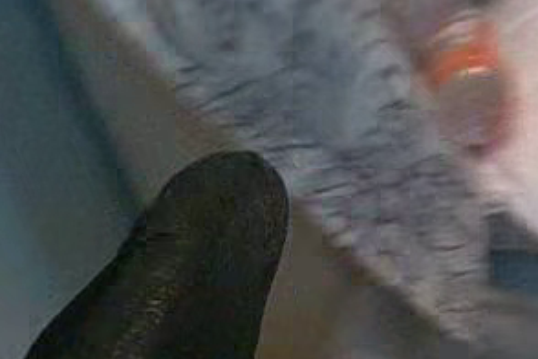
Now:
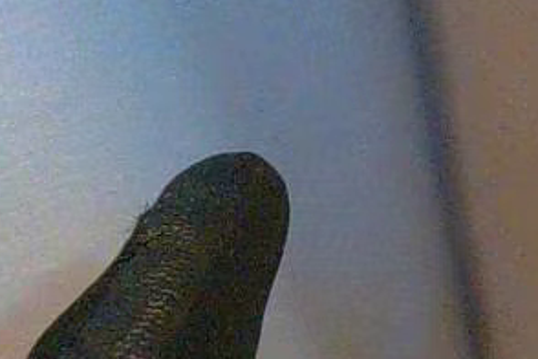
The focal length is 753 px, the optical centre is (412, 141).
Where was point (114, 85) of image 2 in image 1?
out of view
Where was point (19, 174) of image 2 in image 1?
out of view
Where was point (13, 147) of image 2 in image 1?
out of view
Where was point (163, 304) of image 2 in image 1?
on the gripper
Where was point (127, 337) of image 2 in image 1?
on the gripper
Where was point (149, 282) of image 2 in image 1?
on the gripper
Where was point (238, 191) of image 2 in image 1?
on the gripper
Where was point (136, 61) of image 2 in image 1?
out of view
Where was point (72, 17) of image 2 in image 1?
out of view
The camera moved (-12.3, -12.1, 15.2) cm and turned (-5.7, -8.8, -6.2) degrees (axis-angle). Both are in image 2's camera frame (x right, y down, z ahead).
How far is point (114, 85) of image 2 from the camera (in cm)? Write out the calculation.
Match in image 1: out of view, so can't triangulate
Estimated depth ≈ 16.0 cm
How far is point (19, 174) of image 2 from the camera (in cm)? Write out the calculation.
Match in image 1: out of view, so can't triangulate
Estimated depth ≈ 14.4 cm
